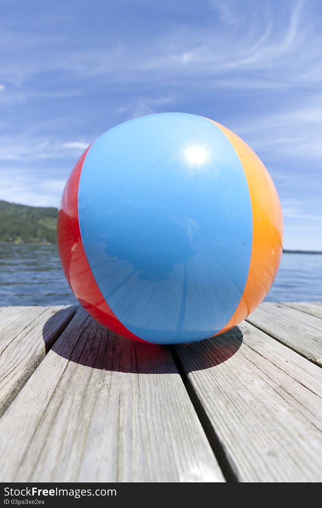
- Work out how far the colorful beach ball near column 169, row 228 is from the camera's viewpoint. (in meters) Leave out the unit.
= 0.551
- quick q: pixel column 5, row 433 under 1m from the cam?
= yes
